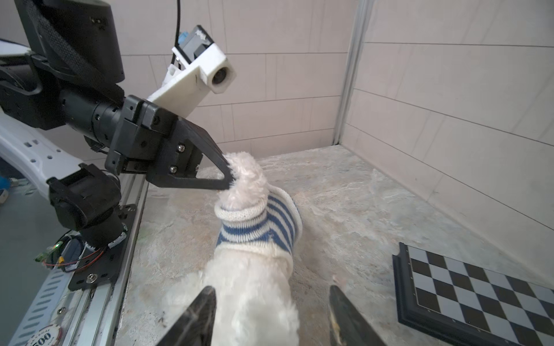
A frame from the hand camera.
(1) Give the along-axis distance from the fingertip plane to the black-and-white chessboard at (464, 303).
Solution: 4.7 in
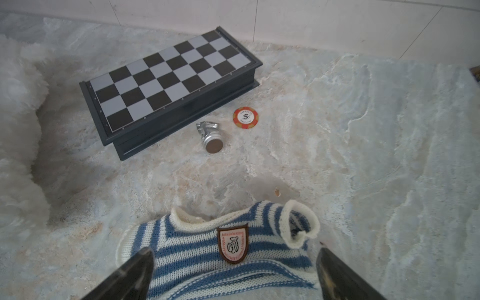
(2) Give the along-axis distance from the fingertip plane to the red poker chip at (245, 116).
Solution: 8.1 in
